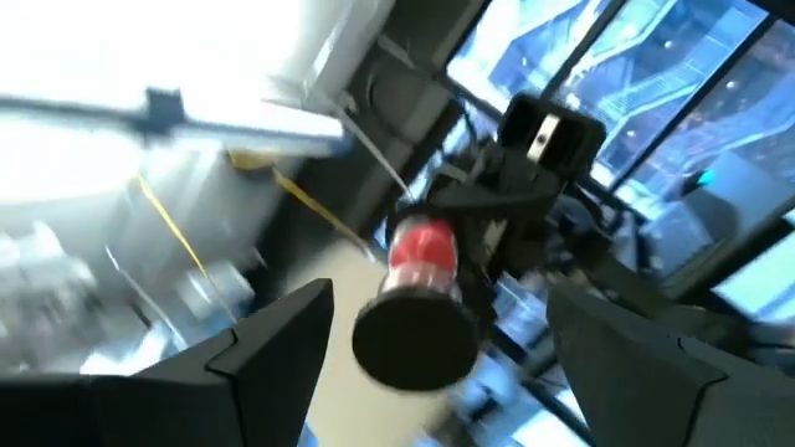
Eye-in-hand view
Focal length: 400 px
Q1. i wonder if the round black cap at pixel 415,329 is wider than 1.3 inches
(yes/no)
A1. Yes.

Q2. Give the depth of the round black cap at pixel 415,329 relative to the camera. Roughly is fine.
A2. Roughly 6 inches.

